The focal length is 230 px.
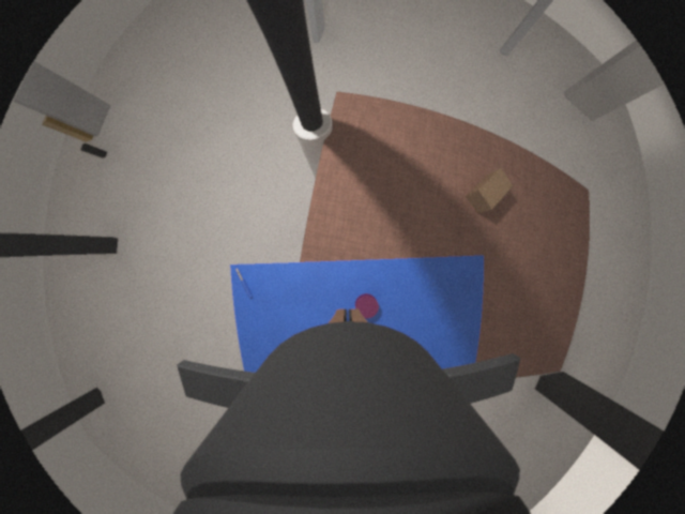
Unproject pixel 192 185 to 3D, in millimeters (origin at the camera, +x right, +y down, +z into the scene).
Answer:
(-891, -422, 1098)

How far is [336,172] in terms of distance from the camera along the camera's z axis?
47.3 centimetres

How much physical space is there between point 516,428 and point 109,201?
12.631 ft

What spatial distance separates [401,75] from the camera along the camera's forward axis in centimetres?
105.7

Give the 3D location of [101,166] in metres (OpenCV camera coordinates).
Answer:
(-2.221, -0.832, 1.110)

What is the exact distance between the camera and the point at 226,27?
1056 mm

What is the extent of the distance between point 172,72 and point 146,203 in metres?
1.211

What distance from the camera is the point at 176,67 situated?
1.074 metres

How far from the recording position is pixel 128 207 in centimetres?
111.1

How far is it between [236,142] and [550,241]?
4.893 ft

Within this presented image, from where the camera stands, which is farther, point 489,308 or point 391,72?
point 391,72

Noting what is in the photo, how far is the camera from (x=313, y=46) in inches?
41.66

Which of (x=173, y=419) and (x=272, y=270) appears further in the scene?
(x=173, y=419)

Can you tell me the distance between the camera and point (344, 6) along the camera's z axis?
1.037m

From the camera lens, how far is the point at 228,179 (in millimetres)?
1093

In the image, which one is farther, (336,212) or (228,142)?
(228,142)

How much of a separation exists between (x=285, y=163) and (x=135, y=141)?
1.409m
